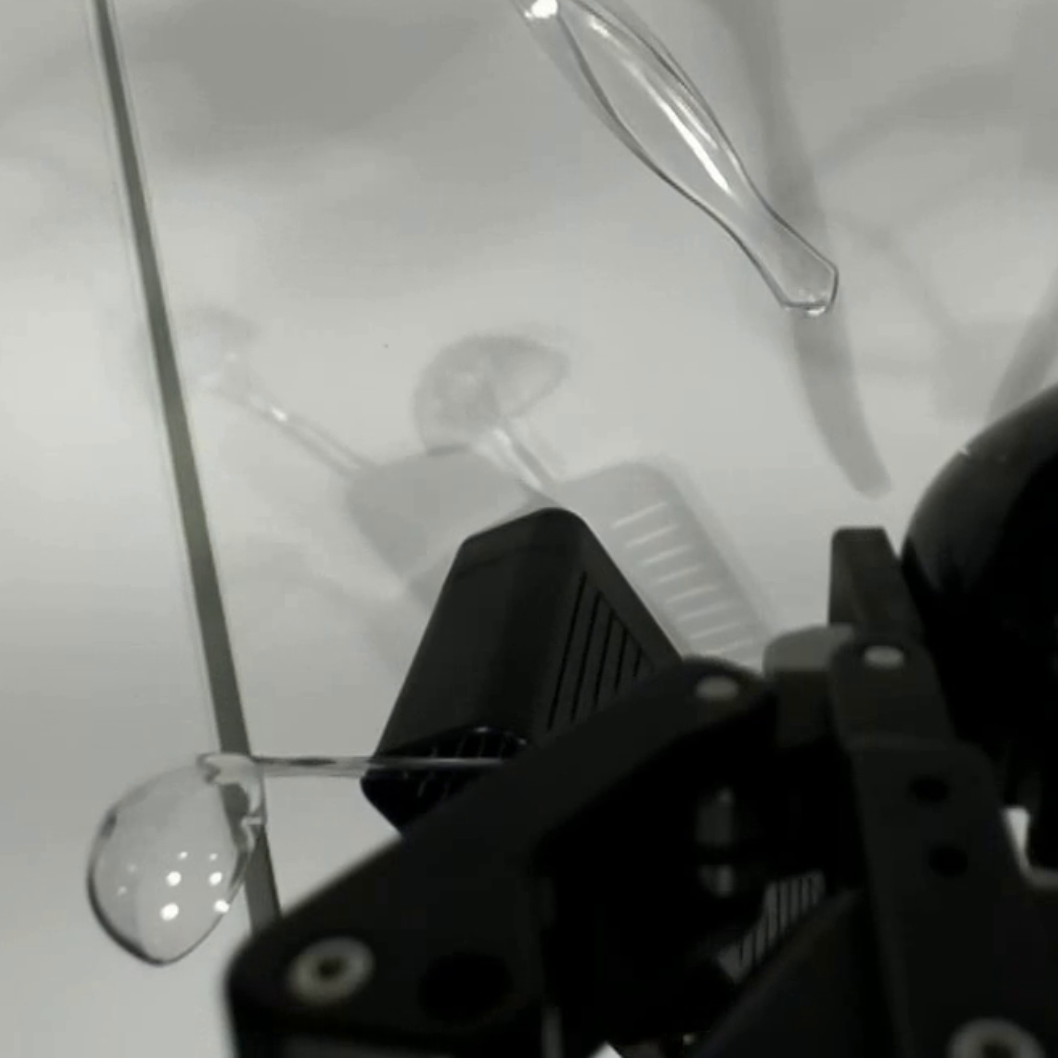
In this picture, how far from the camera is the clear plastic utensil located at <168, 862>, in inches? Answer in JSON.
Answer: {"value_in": 11.4}
